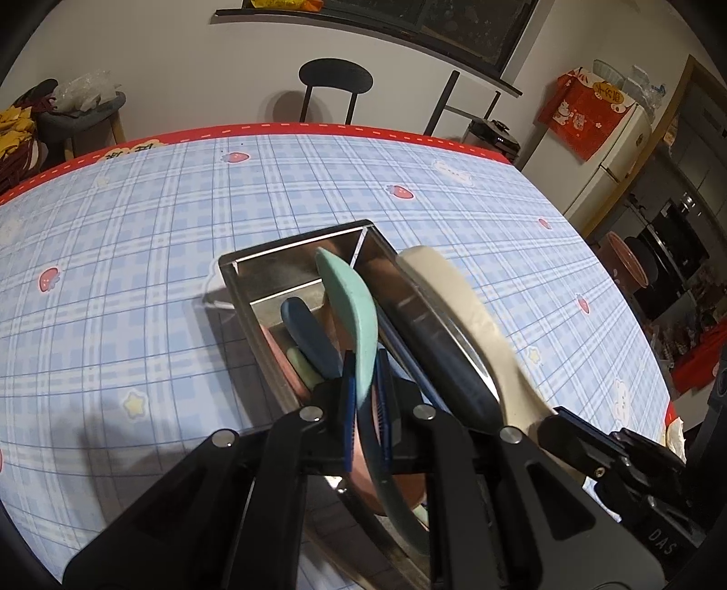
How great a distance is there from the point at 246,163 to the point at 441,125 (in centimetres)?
133.8

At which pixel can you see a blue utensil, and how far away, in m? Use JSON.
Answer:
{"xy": [309, 336], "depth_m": 0.132}

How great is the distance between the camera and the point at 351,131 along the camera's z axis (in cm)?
36.2

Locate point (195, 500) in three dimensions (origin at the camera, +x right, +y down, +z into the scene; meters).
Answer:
(-0.039, 0.048, 0.042)

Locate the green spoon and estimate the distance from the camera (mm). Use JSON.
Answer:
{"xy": [352, 309], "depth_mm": 115}

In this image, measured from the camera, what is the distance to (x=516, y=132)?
1417 mm

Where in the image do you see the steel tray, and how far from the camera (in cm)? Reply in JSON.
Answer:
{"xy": [291, 254], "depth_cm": 15.2}

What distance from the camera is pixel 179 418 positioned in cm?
11.2

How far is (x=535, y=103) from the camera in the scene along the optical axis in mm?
1234

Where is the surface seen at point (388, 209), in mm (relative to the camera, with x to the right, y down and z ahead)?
(24, -80, 262)

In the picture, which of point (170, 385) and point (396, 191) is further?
point (396, 191)

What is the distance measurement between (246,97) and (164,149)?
802 mm

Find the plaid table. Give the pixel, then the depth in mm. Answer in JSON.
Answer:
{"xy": [136, 236], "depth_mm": 164}

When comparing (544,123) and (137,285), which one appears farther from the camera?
(544,123)

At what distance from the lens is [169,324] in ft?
0.454

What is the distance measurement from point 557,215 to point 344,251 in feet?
1.556

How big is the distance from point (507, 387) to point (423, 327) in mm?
68

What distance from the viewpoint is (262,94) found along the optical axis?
80.4 centimetres

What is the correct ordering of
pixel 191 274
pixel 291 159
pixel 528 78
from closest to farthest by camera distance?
pixel 191 274, pixel 291 159, pixel 528 78

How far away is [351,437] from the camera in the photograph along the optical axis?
73mm

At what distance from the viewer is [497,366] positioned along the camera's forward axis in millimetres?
98
